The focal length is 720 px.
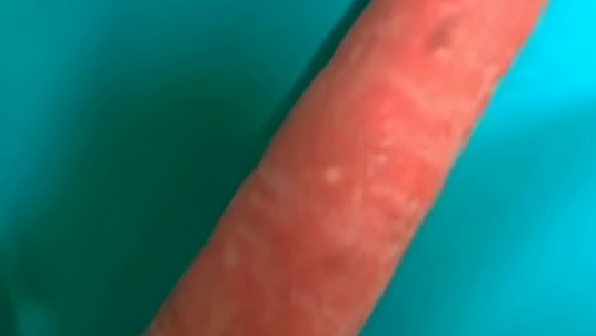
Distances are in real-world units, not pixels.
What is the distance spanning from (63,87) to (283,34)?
0.031 meters

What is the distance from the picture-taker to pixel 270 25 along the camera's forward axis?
0.330ft

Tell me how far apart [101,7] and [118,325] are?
1.86 inches

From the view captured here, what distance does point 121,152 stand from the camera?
10.3 centimetres

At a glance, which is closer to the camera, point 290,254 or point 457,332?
point 290,254

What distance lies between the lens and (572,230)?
0.353 ft

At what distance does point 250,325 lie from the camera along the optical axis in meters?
0.086

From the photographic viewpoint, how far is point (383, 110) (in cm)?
9.0

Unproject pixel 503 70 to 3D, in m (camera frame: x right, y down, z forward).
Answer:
(0.024, -0.011, 0.097)

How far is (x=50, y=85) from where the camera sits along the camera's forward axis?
100 mm

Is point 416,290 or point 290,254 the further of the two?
point 416,290

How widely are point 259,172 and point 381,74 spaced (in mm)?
19

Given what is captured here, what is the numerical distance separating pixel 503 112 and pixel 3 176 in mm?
71

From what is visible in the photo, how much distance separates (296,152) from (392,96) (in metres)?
0.013

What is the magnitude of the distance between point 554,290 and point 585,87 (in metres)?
0.028

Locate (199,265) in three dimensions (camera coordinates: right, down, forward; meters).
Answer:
(-0.013, 0.013, 0.092)

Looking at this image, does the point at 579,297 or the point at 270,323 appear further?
the point at 579,297

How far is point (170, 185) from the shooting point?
10.4cm

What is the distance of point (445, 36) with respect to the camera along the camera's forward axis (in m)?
0.092

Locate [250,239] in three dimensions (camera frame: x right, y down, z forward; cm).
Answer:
(-0.6, 0.9, 8.9)

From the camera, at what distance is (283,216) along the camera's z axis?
0.291 ft
